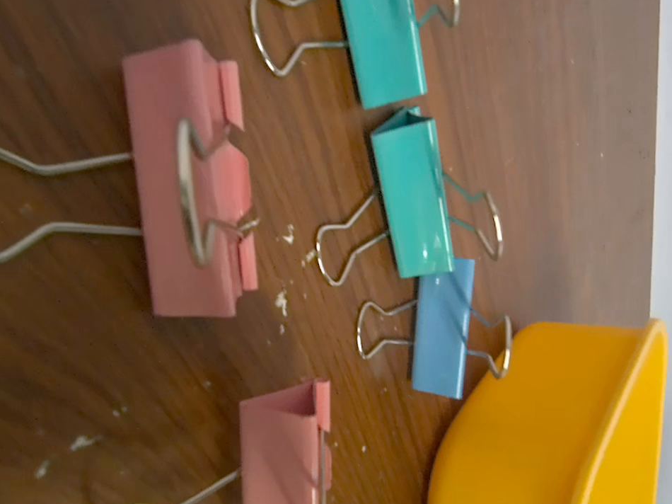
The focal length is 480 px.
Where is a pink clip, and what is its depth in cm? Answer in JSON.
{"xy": [177, 80], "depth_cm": 9.5}
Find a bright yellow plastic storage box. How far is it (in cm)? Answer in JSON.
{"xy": [549, 451], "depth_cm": 18.3}
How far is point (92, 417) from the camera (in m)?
0.109
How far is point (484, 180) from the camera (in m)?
0.228
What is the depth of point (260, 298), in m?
0.139
